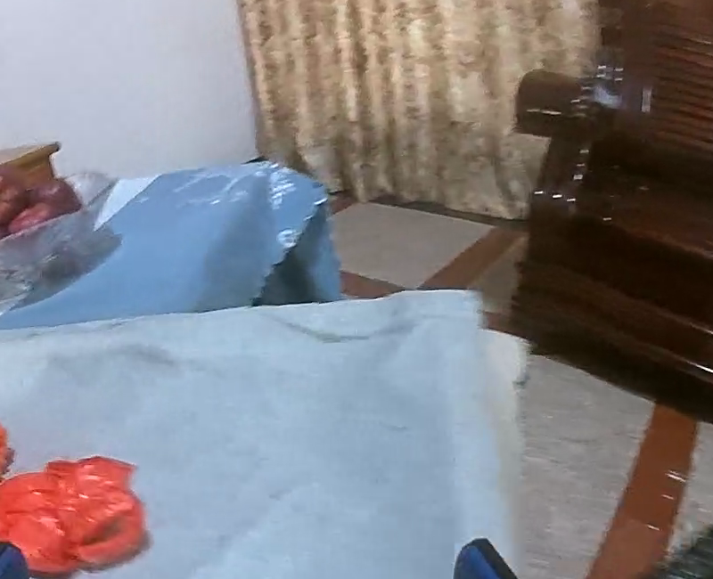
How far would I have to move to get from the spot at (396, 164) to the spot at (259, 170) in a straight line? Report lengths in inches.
54
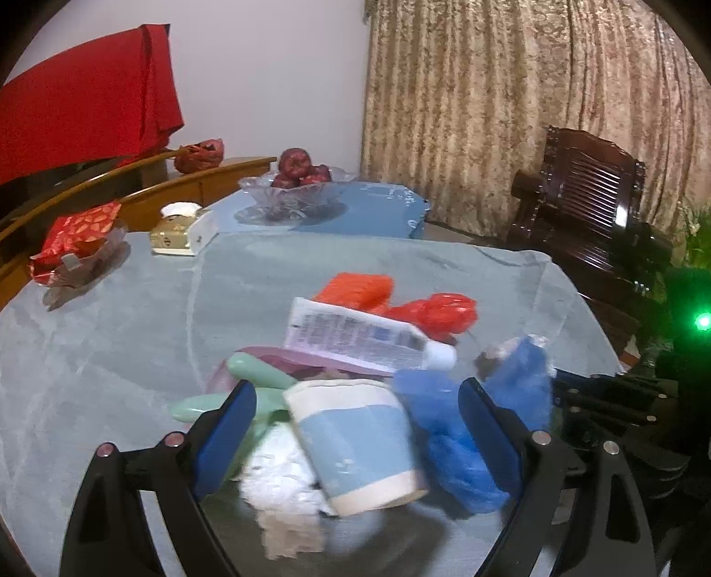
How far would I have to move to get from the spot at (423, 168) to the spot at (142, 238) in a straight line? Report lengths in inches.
80
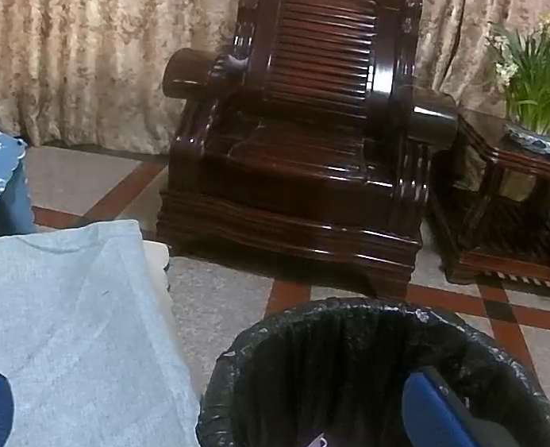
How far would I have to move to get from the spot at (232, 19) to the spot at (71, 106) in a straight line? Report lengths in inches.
35
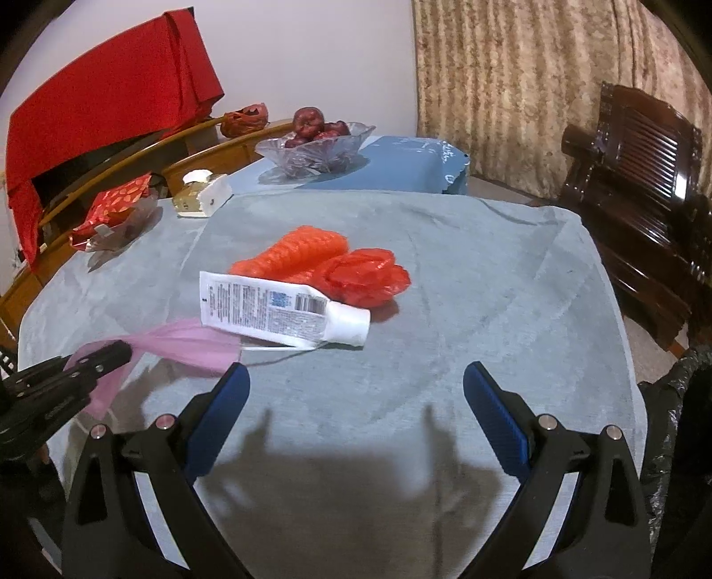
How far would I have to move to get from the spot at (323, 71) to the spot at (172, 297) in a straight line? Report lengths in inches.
73
